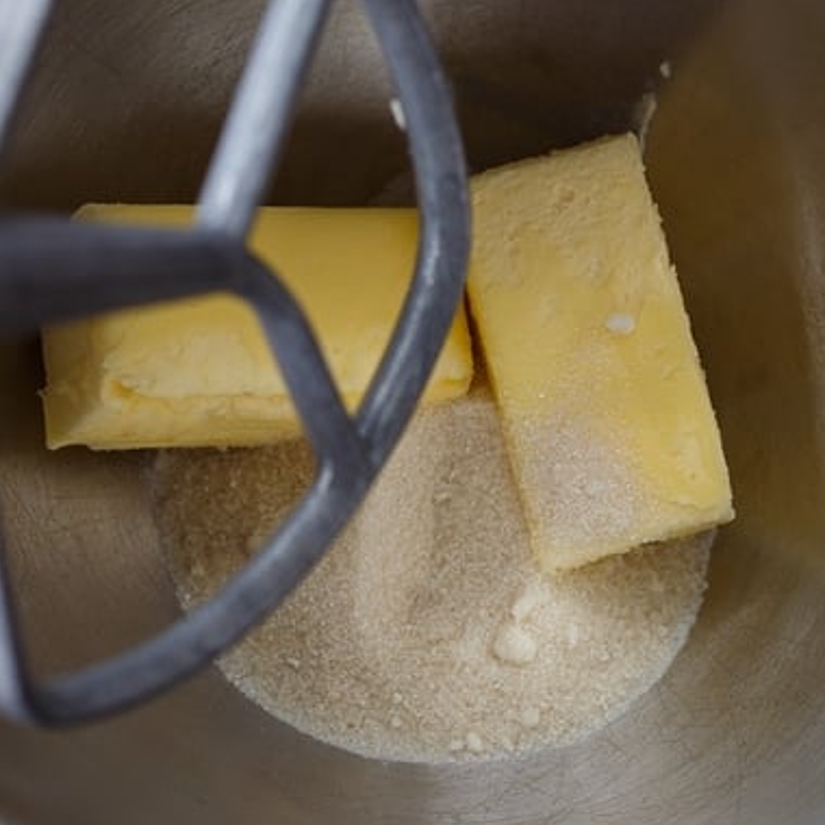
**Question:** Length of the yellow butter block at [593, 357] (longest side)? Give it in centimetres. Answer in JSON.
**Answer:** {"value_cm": 8.0}

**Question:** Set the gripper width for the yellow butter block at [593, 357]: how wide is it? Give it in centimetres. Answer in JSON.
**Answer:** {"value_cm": 4.1}

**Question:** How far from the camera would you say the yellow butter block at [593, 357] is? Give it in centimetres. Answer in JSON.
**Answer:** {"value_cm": 47.6}

